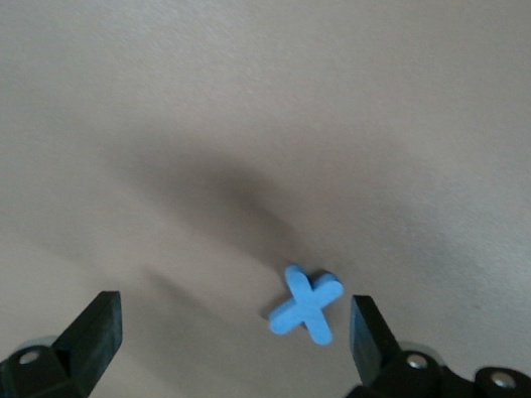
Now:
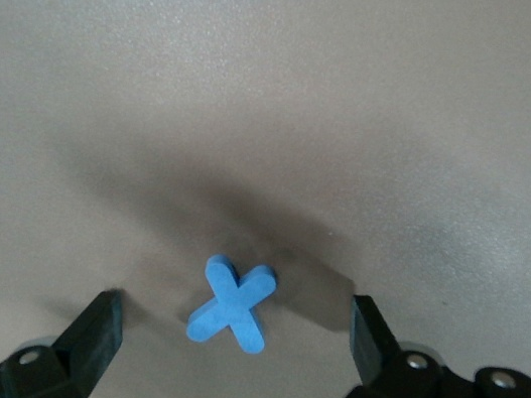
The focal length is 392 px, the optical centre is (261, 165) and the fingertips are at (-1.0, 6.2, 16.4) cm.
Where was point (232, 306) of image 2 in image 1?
[307, 306]
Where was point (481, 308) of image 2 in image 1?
[508, 312]
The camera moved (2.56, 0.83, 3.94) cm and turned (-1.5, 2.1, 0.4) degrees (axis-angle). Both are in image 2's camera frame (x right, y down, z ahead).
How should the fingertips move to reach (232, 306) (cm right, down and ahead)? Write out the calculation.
Match in image 1: (307, 306)
Lens distortion: small
Without the rotation = (307, 306) rotated by (1.5, -2.1, -0.4) degrees = (293, 294)
Shift in x = 293 - 232 = 61 px
Pixels from centre = 293 - 261 = 32 px
Depth = (focal length · move right - pixels from centre · move ahead) / shift = (392 · 2.56 - 32 · 3.94) / 61 = (1003.52 - 126.08) / 61 = 877.44 / 61 = 14.4 cm
Right of the camera = (x - centre x) · depth / focal length = (232 - 261) · 14.4 / 392 = -1.1 cm
Down from the camera = (y - centre y) · depth / focal length = (306 - 165) · 14.4 / 392 = 5.2 cm
Offset = (right, down, depth) - fingertips = (-1.1, 5.2, 14.4) - (-1.0, 6.2, 16.4) = (-0.1, -1.0, -2.0) cm
If I closed now, would that point be between the fingertips? maybe
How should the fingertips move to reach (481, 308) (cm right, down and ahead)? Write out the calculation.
Match in image 1: (508, 312)
Lens distortion: small
Without the rotation = (508, 312) rotated by (1.5, -2.1, -0.4) degrees = (487, 296)
Shift in y = 296 - 308 = -12 px
Pixels from centre = 296 - 165 = 131 px
Depth = (focal length · move down - pixels from centre · move ahead) / shift = (392 · 0.83 - 131 · 3.94) / (-12) = (325.36 - 516.14) / (-12) = -190.78 / (-12) = 15.9 cm
Right of the camera = (x - centre x) · depth / focal length = (481 - 261) · 15.9 / 392 = 8.9 cm
Down from the camera = (y - centre y) · depth / focal length = (308 - 165) · 15.9 / 392 = 5.8 cm
Offset = (right, down, depth) - fingertips = (8.9, 5.8, 15.9) - (-1.0, 6.2, 16.4) = (9.9, -0.4, -0.5) cm
If I closed now, would that point be between the fingertips? no
